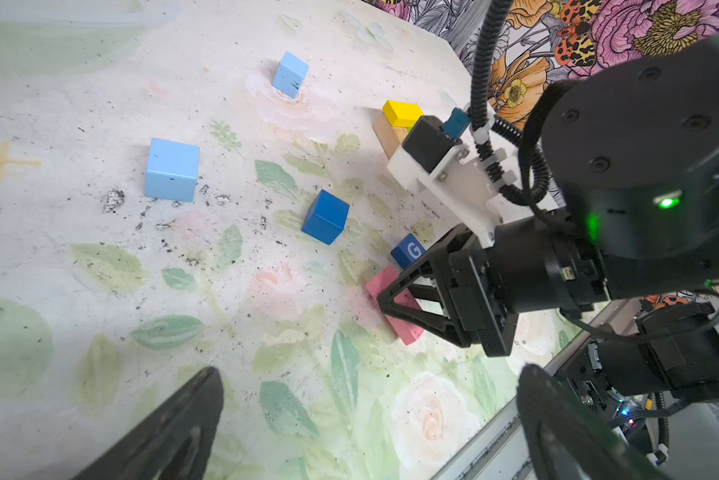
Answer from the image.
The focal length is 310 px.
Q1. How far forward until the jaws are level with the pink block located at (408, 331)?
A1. 12.6 cm

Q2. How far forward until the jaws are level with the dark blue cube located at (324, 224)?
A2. 17.4 cm

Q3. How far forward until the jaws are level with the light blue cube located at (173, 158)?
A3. 15.1 cm

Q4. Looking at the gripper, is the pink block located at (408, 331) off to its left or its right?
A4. right

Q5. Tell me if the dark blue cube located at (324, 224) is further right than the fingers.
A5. nope

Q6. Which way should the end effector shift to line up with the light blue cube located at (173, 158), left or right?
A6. left

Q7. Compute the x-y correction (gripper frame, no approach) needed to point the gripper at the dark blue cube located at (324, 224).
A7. left: 3.9 cm, down: 4.2 cm

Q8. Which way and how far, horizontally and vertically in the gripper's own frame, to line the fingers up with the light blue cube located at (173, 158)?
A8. left: 13.9 cm, up: 2.1 cm

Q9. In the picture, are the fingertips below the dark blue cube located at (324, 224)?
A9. yep

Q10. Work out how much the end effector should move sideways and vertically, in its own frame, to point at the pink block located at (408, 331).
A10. right: 3.3 cm, down: 11.2 cm

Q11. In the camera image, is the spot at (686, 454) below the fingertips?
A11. yep

